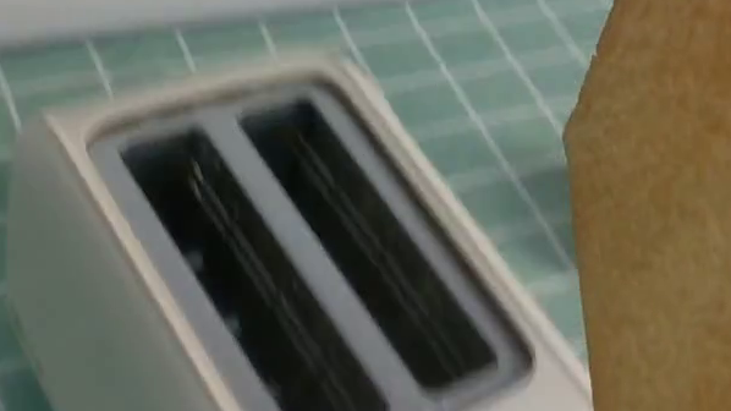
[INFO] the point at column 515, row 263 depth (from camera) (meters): 0.60
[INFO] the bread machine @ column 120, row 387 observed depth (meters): 0.37
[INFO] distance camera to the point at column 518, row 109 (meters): 0.69
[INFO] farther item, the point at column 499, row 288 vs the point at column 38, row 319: point at column 38, row 319
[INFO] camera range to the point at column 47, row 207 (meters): 0.38
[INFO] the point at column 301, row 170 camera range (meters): 0.43
